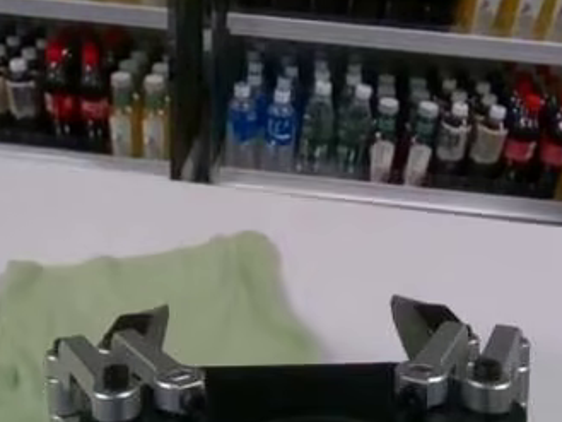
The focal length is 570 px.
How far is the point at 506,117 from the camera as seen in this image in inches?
45.67

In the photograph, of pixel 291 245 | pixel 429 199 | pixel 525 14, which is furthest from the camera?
pixel 429 199

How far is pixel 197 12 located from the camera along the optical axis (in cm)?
98.8

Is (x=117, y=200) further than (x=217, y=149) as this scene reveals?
No

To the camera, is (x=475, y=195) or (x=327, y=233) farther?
(x=475, y=195)

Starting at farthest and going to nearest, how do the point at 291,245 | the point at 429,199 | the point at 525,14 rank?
the point at 429,199 → the point at 525,14 → the point at 291,245

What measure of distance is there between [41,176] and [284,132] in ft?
2.56

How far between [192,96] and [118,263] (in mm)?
760

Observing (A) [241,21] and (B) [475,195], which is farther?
(B) [475,195]

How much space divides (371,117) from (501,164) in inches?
11.59

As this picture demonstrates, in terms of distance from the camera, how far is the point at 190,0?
0.97m

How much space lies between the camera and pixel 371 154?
118.8 cm

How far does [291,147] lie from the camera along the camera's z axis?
120.2 centimetres

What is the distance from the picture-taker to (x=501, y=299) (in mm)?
370

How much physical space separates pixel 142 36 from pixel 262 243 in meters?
1.06

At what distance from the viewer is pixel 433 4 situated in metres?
1.06

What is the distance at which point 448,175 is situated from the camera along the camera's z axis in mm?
1210

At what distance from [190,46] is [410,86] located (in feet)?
1.60

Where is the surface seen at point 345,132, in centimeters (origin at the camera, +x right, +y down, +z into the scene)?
(13.4, -16.3, 117.4)

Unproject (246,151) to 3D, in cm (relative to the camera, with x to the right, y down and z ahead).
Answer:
(-7.4, -12.8, 121.1)

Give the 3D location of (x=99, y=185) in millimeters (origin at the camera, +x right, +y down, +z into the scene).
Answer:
(-139, -20, 432)

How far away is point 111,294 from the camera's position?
34.0 centimetres

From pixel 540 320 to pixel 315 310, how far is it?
0.14 m
